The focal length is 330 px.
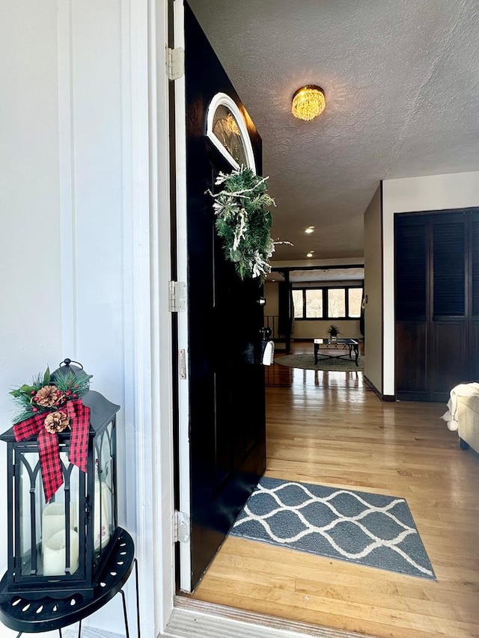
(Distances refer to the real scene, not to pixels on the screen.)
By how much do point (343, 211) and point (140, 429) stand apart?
514 cm

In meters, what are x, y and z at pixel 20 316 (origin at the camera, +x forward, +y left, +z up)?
(0.98, 0.65, 0.01)

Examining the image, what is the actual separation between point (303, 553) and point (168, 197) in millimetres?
1649

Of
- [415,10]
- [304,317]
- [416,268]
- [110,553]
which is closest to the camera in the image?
[110,553]

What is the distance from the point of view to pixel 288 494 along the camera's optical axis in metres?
2.02

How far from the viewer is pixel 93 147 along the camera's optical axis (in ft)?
3.66

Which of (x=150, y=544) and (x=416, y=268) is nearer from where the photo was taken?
(x=150, y=544)

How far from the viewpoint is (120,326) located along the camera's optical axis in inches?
43.3

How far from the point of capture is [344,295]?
12383 millimetres

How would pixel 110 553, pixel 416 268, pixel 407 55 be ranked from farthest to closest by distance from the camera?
1. pixel 416 268
2. pixel 407 55
3. pixel 110 553

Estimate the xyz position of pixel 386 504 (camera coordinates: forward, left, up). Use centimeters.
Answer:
(191, -85, -108)

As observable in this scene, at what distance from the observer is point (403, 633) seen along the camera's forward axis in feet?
3.68

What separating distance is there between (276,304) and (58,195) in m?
11.3

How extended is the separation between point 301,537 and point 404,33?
9.17 ft

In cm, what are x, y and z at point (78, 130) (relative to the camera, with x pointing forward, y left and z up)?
(112, 54, 64)

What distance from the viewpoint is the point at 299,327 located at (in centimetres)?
1273

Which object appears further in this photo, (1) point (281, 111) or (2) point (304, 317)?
(2) point (304, 317)

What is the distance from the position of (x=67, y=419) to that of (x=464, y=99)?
10.9 feet

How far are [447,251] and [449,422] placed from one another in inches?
88.9

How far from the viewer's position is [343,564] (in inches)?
57.2

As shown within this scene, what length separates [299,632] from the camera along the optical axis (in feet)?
3.65

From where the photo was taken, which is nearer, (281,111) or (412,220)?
(281,111)

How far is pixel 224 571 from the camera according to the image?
141cm
